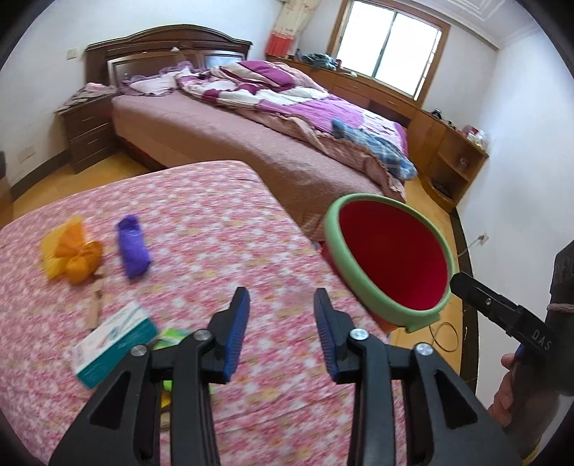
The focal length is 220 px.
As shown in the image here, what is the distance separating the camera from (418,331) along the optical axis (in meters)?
0.859

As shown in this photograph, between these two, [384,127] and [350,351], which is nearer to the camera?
[350,351]

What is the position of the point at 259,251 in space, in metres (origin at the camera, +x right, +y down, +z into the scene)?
(-0.031, 0.017, 0.264)

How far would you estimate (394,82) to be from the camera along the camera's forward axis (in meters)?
2.369

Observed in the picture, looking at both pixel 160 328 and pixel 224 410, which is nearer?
pixel 224 410

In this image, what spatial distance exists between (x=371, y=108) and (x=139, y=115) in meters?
2.643

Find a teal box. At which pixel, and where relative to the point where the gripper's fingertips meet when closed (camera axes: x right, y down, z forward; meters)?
(115,344), offset (-0.127, 0.046, -0.017)

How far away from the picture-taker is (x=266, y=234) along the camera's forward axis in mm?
286

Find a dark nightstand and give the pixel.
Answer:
(90, 133)

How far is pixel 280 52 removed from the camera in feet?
8.001

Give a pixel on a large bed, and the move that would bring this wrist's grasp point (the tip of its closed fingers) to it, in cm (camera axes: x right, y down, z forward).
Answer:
[251,143], offset (-12.1, -37.5, 62.0)

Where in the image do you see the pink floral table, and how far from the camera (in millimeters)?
(201, 222), 275 millimeters

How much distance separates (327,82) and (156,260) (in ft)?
10.337

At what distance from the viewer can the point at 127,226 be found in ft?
0.682

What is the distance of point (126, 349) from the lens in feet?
0.391

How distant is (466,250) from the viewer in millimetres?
1287

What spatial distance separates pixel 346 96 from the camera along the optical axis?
2.426 m

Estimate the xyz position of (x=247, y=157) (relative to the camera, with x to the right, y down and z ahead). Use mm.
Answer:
(-135, -285, 752)

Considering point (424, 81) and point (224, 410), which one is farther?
point (424, 81)

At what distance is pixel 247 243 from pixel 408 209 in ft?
1.028

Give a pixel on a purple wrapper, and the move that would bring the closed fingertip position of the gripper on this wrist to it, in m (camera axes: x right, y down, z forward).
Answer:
[133,247], offset (-0.164, -0.023, 0.068)

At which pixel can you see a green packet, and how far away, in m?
(172,337), 0.155 m

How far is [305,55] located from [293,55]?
0.362m
